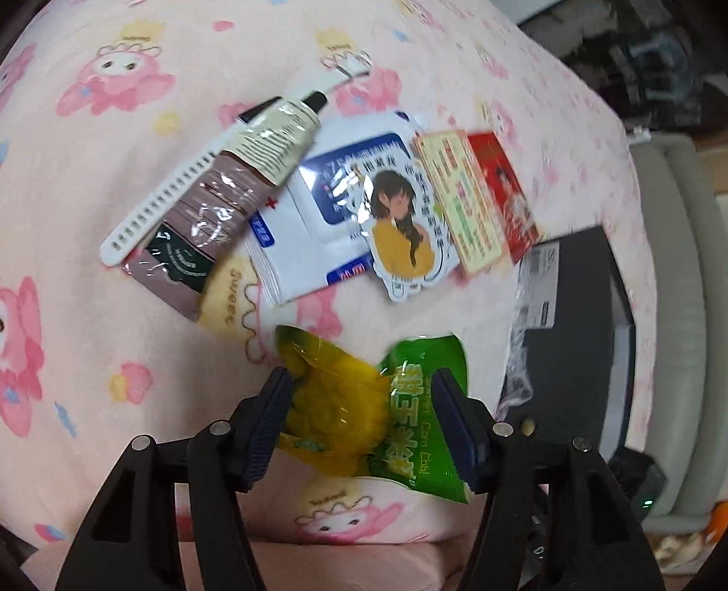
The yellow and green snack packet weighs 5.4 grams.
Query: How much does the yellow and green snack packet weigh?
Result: 5.4 grams
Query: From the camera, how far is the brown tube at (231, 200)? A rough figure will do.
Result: 14 cm
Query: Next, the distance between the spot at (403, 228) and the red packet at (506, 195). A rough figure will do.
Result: 16 cm
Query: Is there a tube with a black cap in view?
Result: Yes, there is.
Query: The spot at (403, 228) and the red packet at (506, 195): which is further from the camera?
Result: the red packet
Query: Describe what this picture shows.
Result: Two black gripper fingers reach over a yellow and green snack packet on a pink cartoon-print cloth, with a brown tube, a white and blue packet, a sticker of a dark-haired figure, other small packets and a black box nearby.
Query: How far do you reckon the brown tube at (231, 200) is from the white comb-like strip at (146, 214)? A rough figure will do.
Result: 5 cm
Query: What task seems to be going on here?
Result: Picking up small items from a patterned cloth
